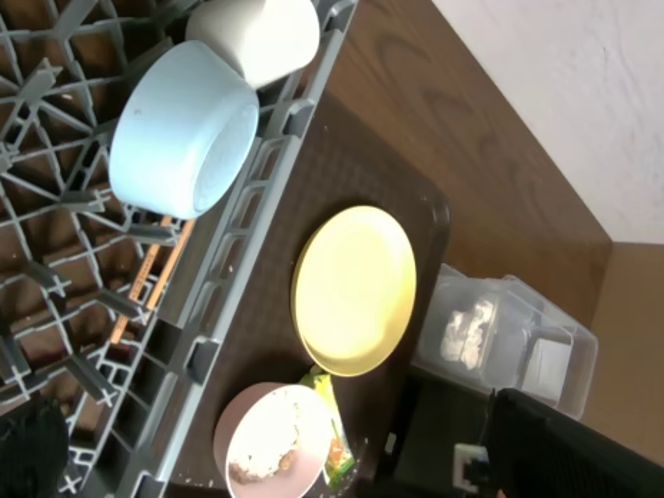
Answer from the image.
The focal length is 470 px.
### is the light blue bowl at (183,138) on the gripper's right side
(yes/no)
No.

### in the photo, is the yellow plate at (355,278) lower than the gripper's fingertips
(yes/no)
No.

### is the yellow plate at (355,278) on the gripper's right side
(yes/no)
Yes.

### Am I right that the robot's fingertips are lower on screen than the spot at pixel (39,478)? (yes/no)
No.

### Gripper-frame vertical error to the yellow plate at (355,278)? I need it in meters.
0.181 down

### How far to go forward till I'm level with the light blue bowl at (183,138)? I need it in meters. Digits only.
0.194

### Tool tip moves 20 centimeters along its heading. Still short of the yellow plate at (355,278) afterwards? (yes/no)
Yes.

